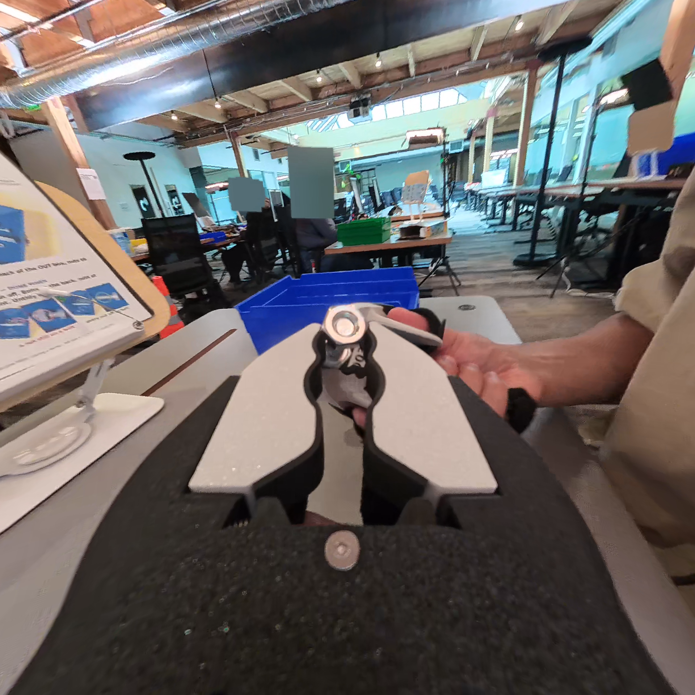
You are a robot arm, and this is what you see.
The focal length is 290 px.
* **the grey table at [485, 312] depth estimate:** 59.4 centimetres
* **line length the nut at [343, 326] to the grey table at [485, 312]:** 55.4 centimetres
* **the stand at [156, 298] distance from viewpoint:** 42.2 centimetres
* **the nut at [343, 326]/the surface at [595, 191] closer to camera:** the nut at [343, 326]
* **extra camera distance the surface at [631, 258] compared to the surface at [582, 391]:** 210.5 centimetres
